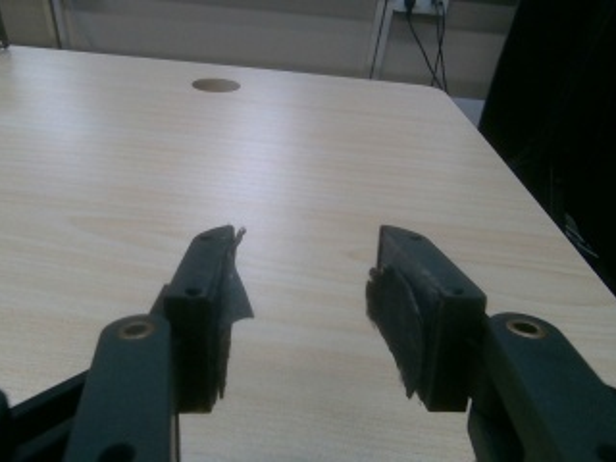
Which is at less depth: point [299, 428] or point [308, 199]?
point [299, 428]

Calculate the distance from point [151, 205] to point [308, 70]. Give it in centimeters. Just the number.
145.9

Between point [308, 70] and point [110, 316], which is nearer the lens?
point [110, 316]

Which is nearer in depth, point [518, 201] or point [151, 205]?
point [151, 205]

